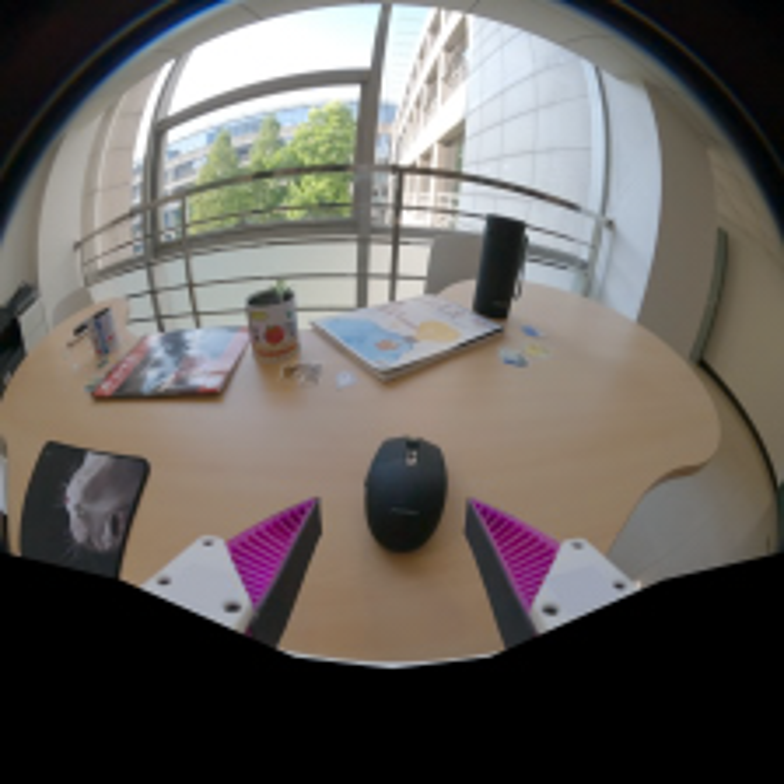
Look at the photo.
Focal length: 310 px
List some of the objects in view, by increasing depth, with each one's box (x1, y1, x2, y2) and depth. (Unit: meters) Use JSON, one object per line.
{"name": "black computer mouse", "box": [364, 438, 448, 553], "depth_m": 0.215}
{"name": "white patterned mug", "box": [245, 290, 298, 360], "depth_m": 0.376}
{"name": "small sticker", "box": [336, 371, 357, 388], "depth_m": 0.383}
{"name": "red magazine", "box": [91, 326, 248, 399], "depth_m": 0.386}
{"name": "small sticker", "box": [280, 364, 322, 385], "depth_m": 0.389}
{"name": "small sticker", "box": [525, 340, 550, 357], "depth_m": 0.498}
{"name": "black cylindrical speaker", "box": [472, 214, 528, 318], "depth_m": 0.498}
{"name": "white chair", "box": [424, 231, 483, 294], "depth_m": 1.205}

